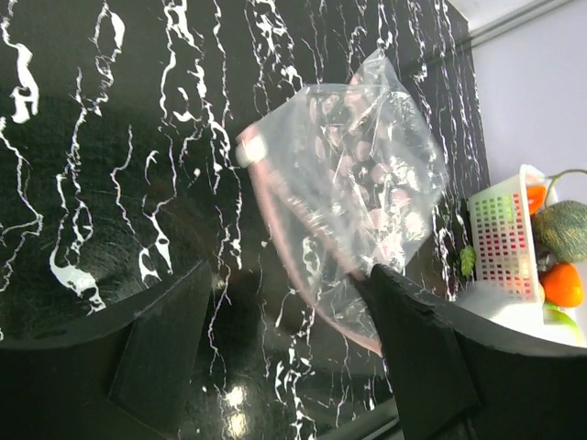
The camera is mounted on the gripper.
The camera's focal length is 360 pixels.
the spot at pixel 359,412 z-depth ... 39.9 cm
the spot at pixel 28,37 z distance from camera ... 23.1 cm
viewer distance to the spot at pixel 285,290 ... 35.0 cm
